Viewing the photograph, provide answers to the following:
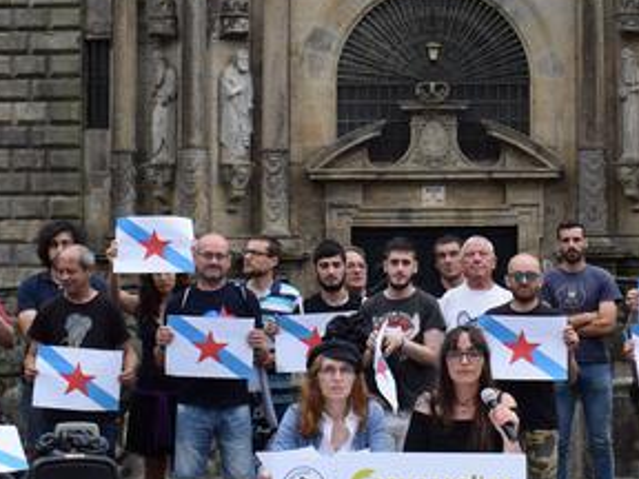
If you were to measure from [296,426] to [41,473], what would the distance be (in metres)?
1.38

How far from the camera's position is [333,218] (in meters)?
19.6

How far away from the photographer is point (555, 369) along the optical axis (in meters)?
8.41

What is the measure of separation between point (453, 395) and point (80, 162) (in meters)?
13.9

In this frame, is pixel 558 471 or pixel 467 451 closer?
pixel 467 451

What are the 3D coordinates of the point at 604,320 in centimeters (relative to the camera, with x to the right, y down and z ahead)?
(206, 59, 922)

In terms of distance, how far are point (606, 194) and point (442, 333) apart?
1149 centimetres

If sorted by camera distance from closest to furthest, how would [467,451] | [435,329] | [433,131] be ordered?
[467,451] < [435,329] < [433,131]

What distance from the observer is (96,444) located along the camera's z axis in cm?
737

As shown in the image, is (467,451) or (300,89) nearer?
(467,451)

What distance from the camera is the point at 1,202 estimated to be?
66.4 feet

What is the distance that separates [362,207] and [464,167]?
167 cm

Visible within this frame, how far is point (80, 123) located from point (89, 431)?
13114 mm

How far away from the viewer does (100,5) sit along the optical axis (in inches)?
787

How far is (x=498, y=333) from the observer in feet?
27.7

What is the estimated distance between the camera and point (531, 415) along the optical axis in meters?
8.63

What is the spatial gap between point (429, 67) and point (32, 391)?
12.0 meters

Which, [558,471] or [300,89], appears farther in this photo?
[300,89]

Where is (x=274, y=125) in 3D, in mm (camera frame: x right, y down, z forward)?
(-679, -1730, 19437)

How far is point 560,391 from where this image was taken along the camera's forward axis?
929cm

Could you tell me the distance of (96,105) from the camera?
790 inches

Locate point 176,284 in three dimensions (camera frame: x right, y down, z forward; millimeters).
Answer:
(-1012, 318, 9289)

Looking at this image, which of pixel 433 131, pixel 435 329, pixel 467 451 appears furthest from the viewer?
pixel 433 131
